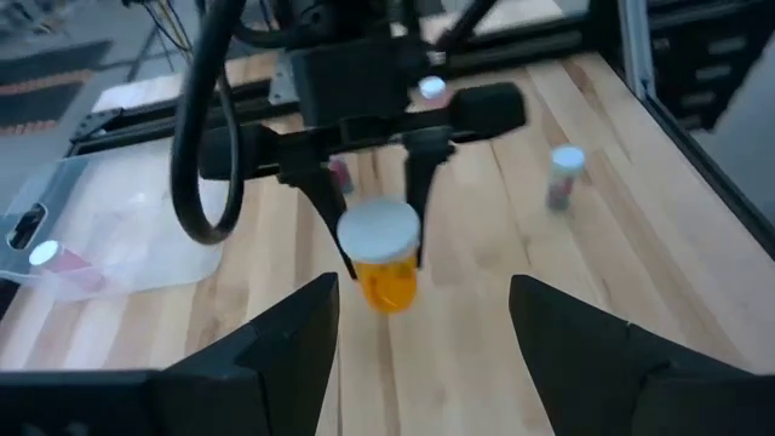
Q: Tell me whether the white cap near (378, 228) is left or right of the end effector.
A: left
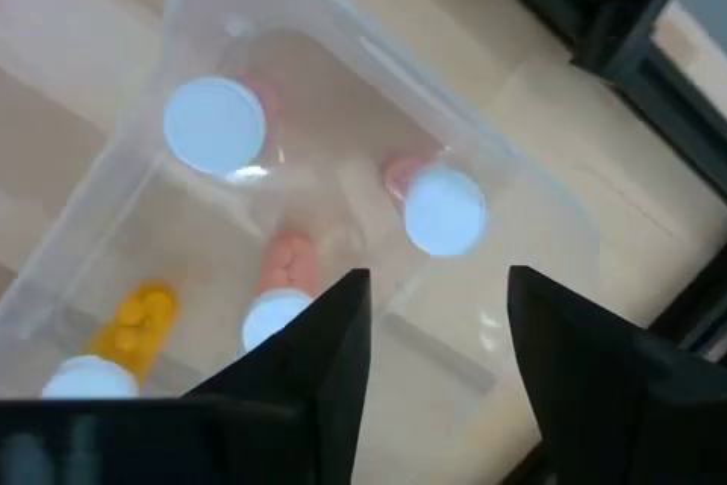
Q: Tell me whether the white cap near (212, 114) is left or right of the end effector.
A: left
